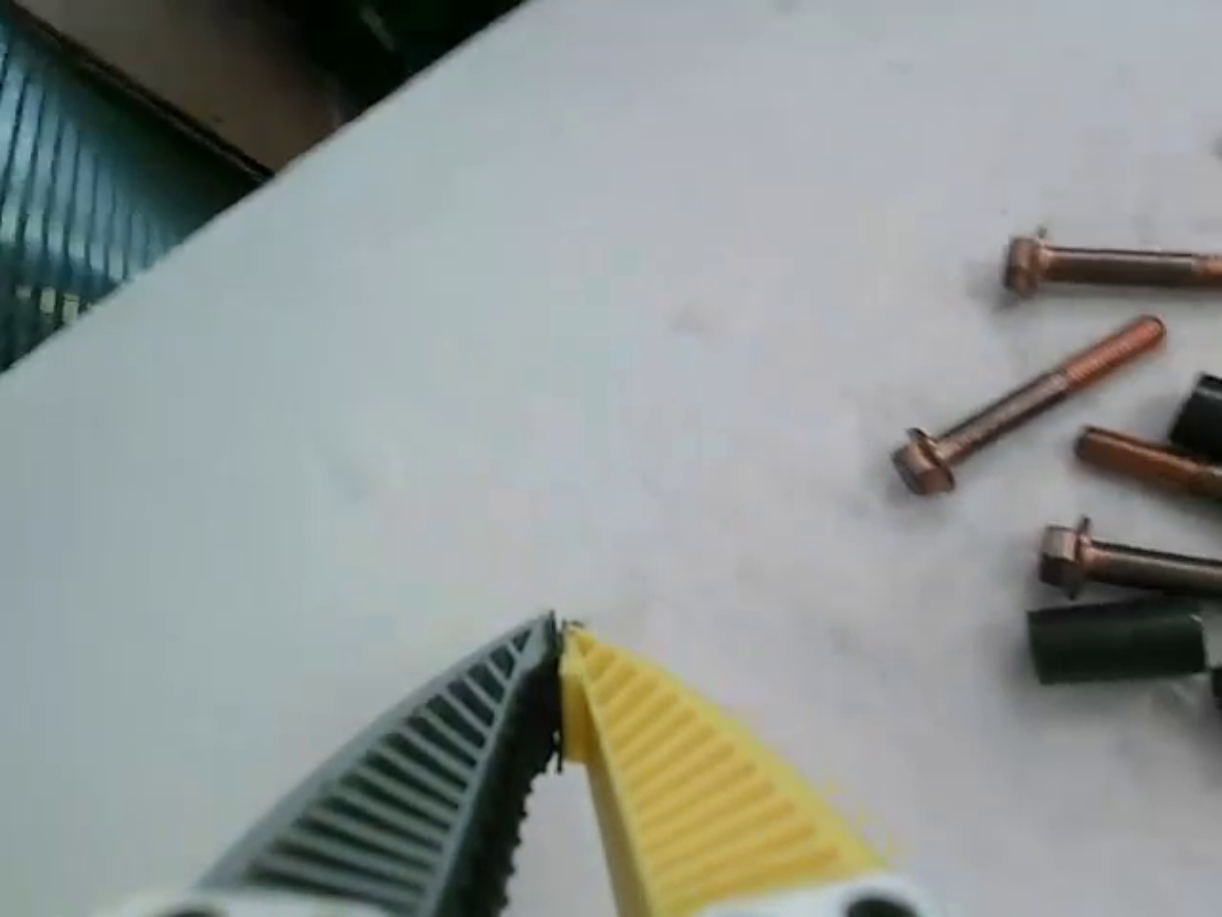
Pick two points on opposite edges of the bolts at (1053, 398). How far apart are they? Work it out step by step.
Real size ≈ 7.0 cm
Endpoints: (900, 474), (1155, 348)
Apparent size = √((1155 − 900)² + (474 − 348)²) = 284 px
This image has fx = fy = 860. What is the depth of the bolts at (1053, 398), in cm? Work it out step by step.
Distance = focal length × real size / apparent size = 860 × 7.0 / 284 = 21.2 cm
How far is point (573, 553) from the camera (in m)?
0.278
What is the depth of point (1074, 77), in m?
0.263
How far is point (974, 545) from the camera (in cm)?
22.5
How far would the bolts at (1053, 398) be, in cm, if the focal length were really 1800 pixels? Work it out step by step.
Distance = focal length × real size / apparent size = 1800 × 7.0 / 284 = 44.4 cm
